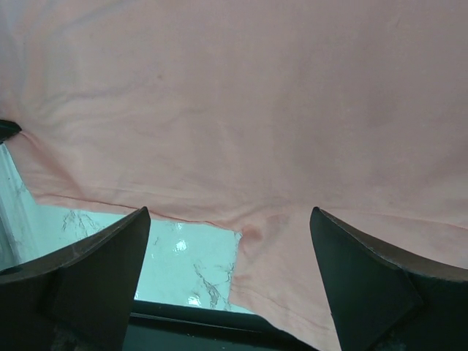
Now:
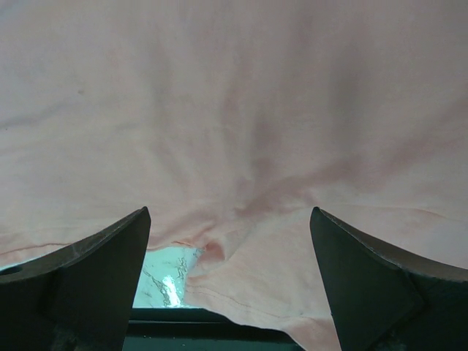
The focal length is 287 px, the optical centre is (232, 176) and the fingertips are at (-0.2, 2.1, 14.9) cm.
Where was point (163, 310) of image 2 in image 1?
[208, 311]
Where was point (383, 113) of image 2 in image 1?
[423, 134]
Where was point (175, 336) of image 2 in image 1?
[217, 337]
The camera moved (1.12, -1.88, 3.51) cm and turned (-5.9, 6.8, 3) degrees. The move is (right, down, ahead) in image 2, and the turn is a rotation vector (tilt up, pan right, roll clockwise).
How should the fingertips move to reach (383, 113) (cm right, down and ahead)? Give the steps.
Same point in image 1: (423, 134)
Lens distortion: small
With the camera's turn undone = (423, 134) rotated by (5.9, -6.8, -3) degrees = (378, 98)
Disparity in y = 98 − 113 = -15 px
Pixels from centre = 98 − 176 = -78 px
Depth = (focal length × move down − pixels from centre × move ahead) / disparity = (287 × (-1.88) − (-78) × 3.51) / (-15) = (-539.56 − (-273.78)) / (-15) = -265.78 / (-15) = 17.7 cm
Right of the camera = (x − centre x) × depth / focal length = (383 − 232) × 17.7 / 287 = 9.3 cm
Down from the camera = (y − centre y) × depth / focal length = (113 − 176) × 17.7 / 287 = -3.9 cm
Offset = (right, down, depth) − fingertips = (9.3, -3.9, 17.7) − (-0.2, 2.1, 14.9) = (9.5, -6.0, 2.8) cm
If I closed now, would that point be between the fingertips? no
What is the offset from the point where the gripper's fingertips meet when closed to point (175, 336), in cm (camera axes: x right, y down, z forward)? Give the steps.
Same point in image 1: (217, 337)
Lens distortion: small
With the camera's turn undone = (217, 337) rotated by (5.9, -6.8, -3) degrees = (192, 303)
Disparity in y = 303 − 336 = -33 px
Pixels from centre = 303 − 176 = 127 px
Depth = (focal length × move down − pixels from centre × move ahead) / disparity = (287 × (-1.88) − 127 × 3.51) / (-33) = (-539.56 − 445.77) / (-33) = -985.33 / (-33) = 29.9 cm
Right of the camera ≈ -6.0 cm
Down from the camera ≈ 16.9 cm
Offset = (right, down, depth) − fingertips = (-6.0, 16.9, 29.9) − (-0.2, 2.1, 14.9) = (-5.8, 14.8, 15.0) cm
If I closed now, would that point be between the fingertips? no
